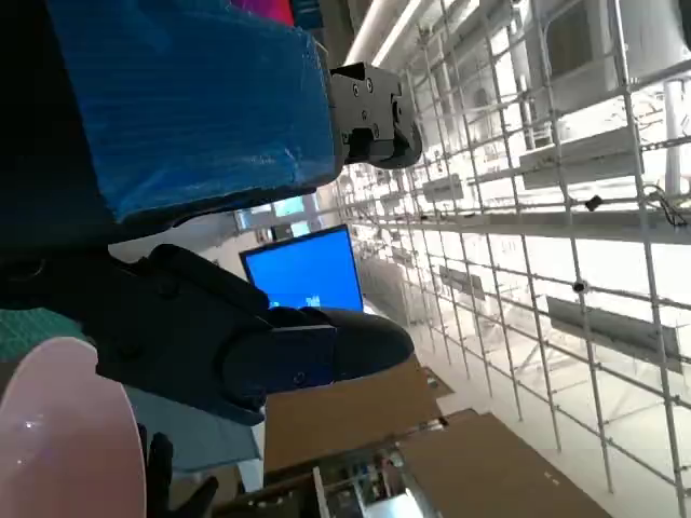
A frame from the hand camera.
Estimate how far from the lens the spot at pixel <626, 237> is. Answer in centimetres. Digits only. 264
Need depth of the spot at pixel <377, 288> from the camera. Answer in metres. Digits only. 6.41
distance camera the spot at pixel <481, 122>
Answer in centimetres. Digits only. 402
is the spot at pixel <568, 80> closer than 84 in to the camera No
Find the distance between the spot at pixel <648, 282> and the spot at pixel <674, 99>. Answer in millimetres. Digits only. 1113
